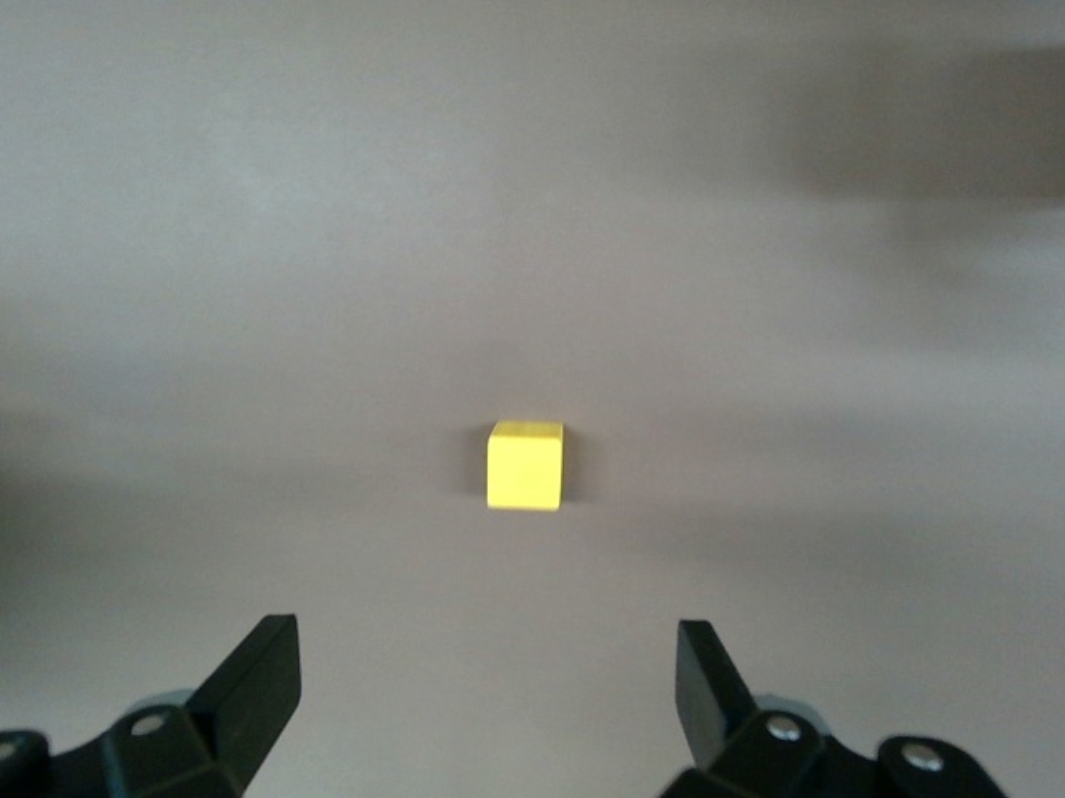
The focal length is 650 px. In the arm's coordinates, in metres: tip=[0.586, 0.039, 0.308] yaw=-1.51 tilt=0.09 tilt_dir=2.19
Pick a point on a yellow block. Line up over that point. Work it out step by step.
Yellow block: pixel (523, 448)
Where the gripper would land: (550, 412)
Offset right in the picture ≈ -0.016 m
Offset up in the picture ≈ -0.014 m
Picture right, in the arm's axes = (cos(yaw), sin(yaw)) = (cos(-1.51), sin(-1.51)) = (0.061, -0.998)
Picture up, in the arm's axes = (-sin(yaw), cos(yaw)) = (0.998, 0.061)
Move = offset right × picture right + offset up × picture up = -0.016 × (0.061, -0.998) + (-0.014) × (0.998, 0.061) = (-0.015, 0.015) m
Goal = tip + move = (0.586, 0.039) + (-0.015, 0.015) = (0.571, 0.054) m
Length of the move = √((-0.015)² + 0.015²) = 0.021 m
Lined up before the move (within 0.02 m)? 0.021 ≥ 0.02, so no
